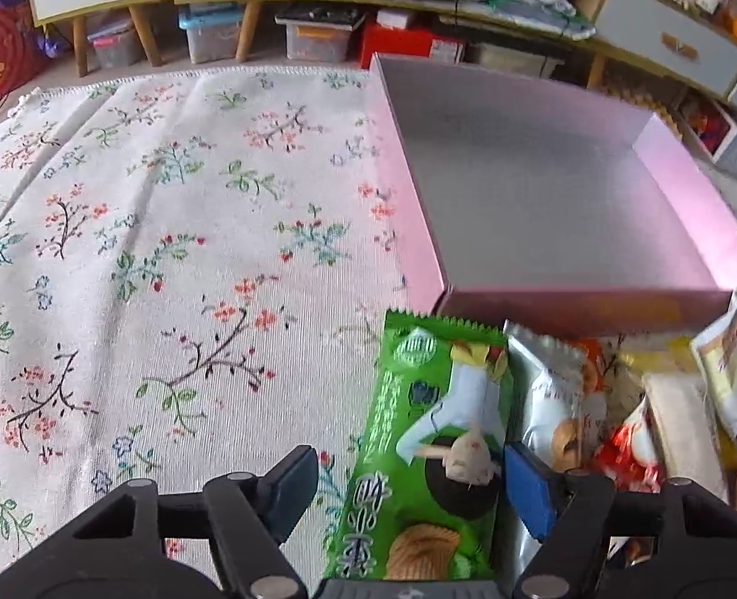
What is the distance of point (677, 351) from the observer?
19.5 centimetres

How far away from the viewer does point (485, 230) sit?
25.6 centimetres

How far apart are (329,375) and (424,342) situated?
52 millimetres

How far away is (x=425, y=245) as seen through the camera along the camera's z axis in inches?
7.36

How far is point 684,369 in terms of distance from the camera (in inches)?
7.20

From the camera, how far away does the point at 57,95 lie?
30.3 cm

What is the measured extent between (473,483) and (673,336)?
0.596 feet

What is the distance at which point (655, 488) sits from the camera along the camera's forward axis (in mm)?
145

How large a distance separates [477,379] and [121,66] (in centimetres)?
119.3

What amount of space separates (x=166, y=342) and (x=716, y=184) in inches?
19.52

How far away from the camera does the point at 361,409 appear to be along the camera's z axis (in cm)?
18.6

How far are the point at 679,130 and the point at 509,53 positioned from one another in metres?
0.66

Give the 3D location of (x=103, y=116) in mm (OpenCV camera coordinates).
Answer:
(-201, -142, 286)

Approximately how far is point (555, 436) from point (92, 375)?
194 millimetres

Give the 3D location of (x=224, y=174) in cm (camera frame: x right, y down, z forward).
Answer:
(-8.5, -7.4, 25.6)

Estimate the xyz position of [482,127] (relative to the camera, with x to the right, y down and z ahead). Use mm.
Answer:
(82, -129, 318)

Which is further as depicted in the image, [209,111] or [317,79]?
[317,79]

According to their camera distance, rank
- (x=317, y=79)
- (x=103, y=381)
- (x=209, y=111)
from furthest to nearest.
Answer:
(x=317, y=79), (x=209, y=111), (x=103, y=381)

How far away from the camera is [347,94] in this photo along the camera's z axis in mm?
319

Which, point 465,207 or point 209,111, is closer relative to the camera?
point 465,207

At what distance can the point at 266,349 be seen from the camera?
19.6cm

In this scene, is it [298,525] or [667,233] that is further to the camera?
[667,233]

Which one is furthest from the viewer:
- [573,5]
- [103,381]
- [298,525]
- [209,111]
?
[573,5]
